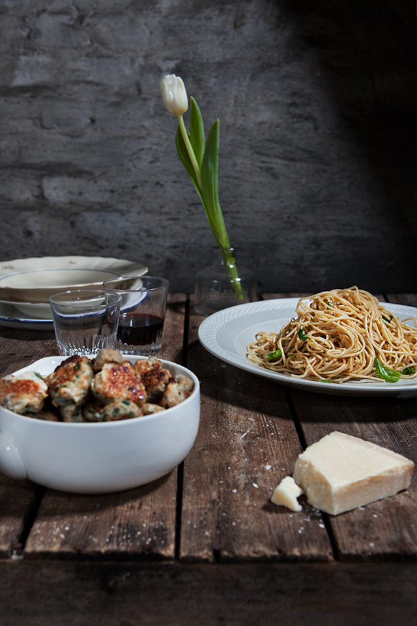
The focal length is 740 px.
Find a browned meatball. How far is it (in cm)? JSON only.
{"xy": [118, 383], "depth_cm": 56.8}
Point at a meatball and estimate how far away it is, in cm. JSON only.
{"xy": [70, 381], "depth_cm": 56.6}
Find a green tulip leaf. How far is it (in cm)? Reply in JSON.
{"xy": [213, 186], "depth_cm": 101.8}
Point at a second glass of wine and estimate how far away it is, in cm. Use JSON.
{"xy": [140, 313], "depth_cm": 86.4}
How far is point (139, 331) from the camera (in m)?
0.85
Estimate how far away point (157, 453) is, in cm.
56.6
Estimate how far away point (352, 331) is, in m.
0.83
